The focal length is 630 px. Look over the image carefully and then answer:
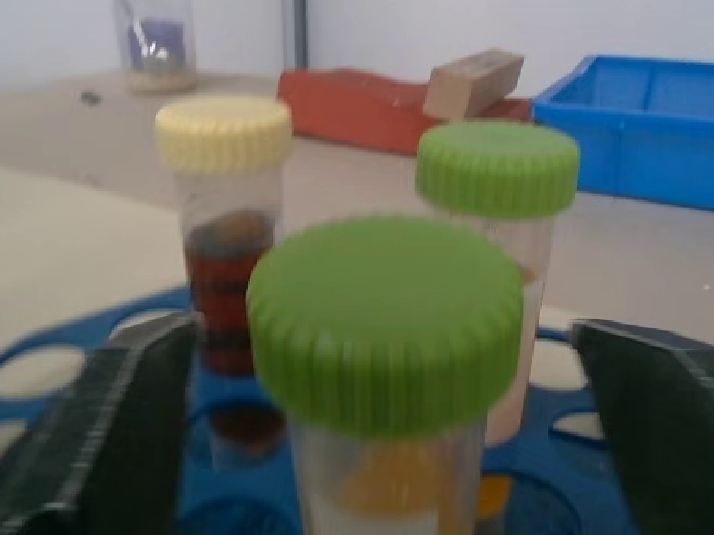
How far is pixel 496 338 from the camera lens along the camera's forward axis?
73 mm

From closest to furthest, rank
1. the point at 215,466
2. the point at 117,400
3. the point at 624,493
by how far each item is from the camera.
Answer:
the point at 117,400, the point at 624,493, the point at 215,466

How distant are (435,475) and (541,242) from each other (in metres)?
0.071

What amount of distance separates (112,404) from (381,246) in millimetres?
41

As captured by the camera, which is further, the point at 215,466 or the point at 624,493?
the point at 215,466

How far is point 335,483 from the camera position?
0.275ft

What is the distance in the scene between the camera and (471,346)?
70 millimetres

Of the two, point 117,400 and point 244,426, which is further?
point 244,426

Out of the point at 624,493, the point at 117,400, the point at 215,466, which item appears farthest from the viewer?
the point at 215,466

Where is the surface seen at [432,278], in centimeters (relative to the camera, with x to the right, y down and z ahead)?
(1.0, 0.1, 8.0)

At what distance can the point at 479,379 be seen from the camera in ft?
0.238

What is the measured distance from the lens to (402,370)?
0.068 metres

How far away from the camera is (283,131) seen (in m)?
0.159

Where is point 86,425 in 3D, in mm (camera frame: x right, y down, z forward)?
(-28, 16, 62)

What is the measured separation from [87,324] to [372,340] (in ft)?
0.522

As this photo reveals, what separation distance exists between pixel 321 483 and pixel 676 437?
0.045 meters

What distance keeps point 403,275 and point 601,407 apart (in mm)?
39

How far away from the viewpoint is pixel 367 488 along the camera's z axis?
82 millimetres

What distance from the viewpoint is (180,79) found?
72.1 cm

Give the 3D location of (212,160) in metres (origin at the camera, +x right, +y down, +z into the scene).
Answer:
(-0.034, -0.026, 0.148)

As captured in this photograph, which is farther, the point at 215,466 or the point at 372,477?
the point at 215,466

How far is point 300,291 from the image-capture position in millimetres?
77

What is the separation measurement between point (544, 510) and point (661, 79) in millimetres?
509
